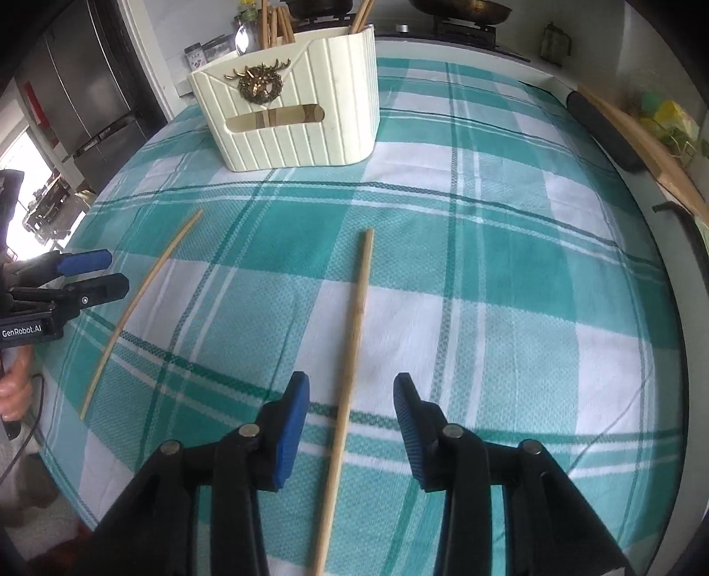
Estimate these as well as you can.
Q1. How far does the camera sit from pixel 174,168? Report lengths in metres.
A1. 0.286 m

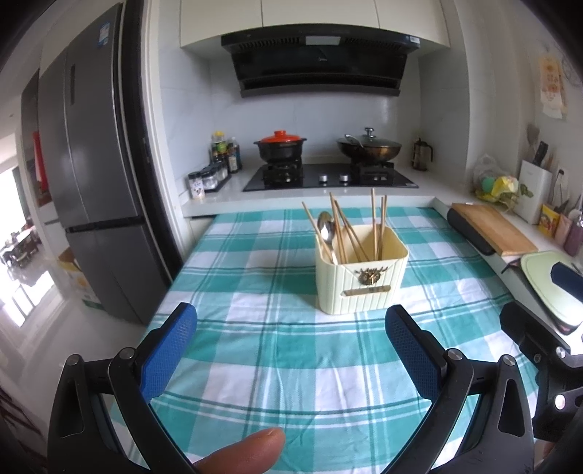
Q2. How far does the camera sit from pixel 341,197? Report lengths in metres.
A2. 0.796 m

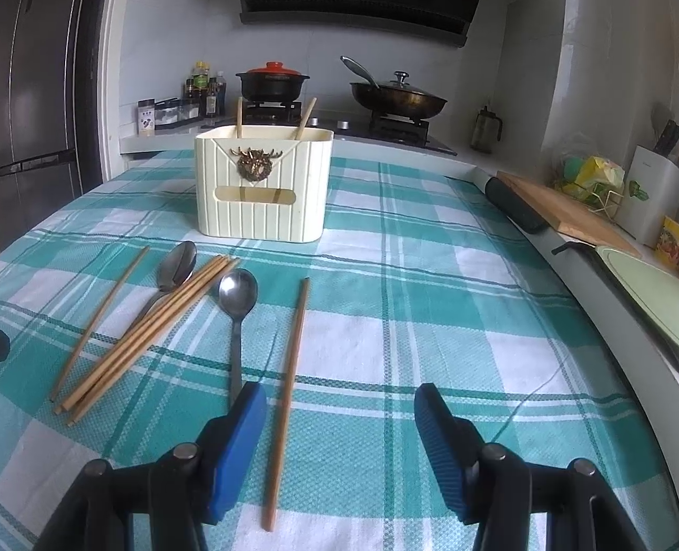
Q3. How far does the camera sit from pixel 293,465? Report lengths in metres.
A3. 0.162 m

